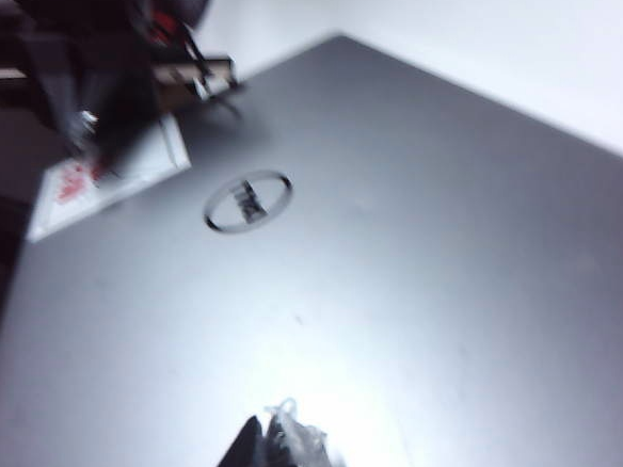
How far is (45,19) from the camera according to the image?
27.1 centimetres

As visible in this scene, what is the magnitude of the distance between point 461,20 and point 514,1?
0.119 feet

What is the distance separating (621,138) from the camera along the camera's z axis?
18.0 centimetres

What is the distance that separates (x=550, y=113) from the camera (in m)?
0.210

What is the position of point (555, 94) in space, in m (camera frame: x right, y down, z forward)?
(0.106, -0.061, 0.212)

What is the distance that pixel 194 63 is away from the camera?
31.3 centimetres

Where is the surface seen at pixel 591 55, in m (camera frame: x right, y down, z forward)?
(0.117, -0.074, 0.204)

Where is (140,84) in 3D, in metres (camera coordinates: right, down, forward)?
(-0.100, -0.087, 0.284)

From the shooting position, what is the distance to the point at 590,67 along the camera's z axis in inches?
7.96

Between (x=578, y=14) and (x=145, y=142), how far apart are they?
0.789 ft

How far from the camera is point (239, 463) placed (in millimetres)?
83

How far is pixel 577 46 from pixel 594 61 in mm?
14

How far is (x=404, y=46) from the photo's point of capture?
321 mm

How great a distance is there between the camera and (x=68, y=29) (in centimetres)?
27.0

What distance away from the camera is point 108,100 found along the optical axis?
0.274m

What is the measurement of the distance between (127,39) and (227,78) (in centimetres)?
7.1
